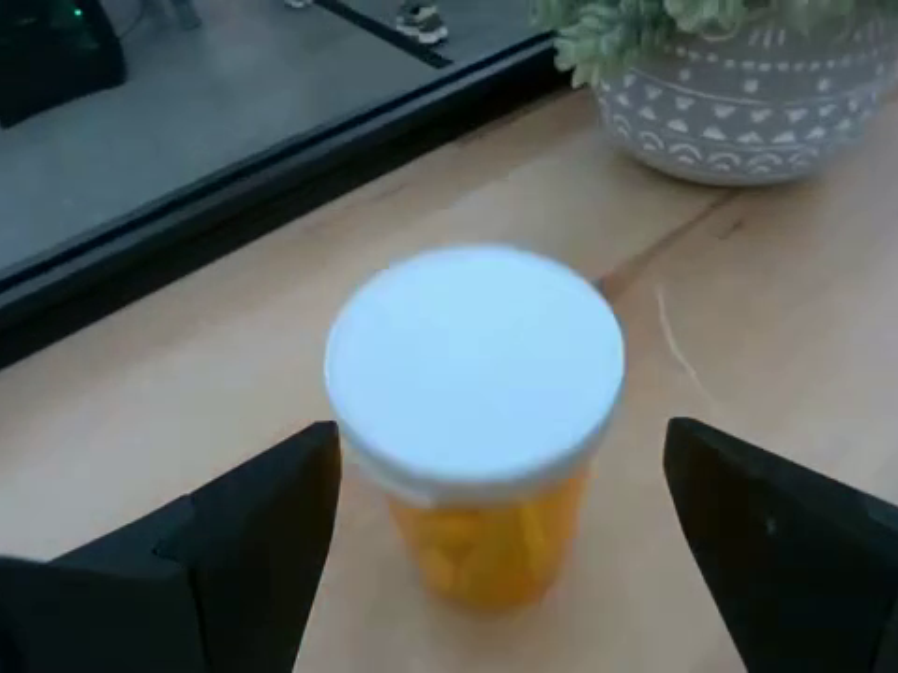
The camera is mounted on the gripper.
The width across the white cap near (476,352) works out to 44mm.
